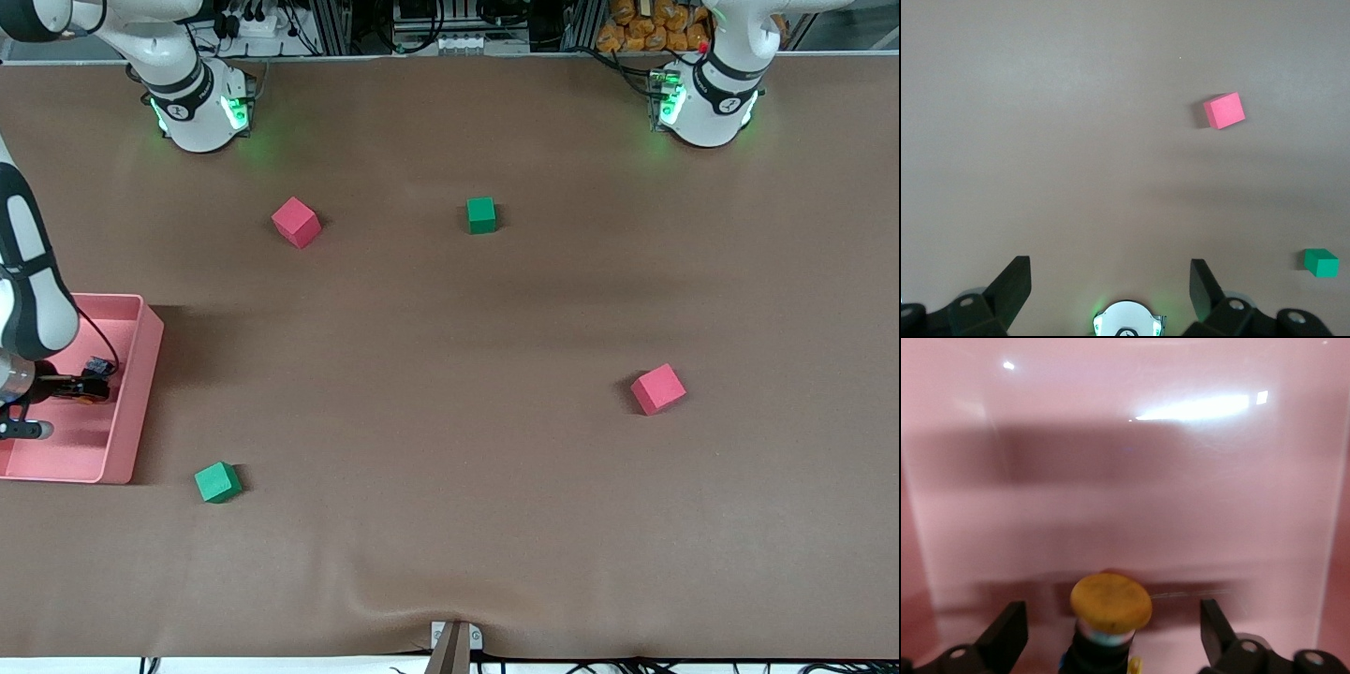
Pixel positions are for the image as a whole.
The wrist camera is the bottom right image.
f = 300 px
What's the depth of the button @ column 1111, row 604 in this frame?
Roughly 14.8 cm.
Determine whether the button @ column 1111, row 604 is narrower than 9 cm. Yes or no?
Yes.
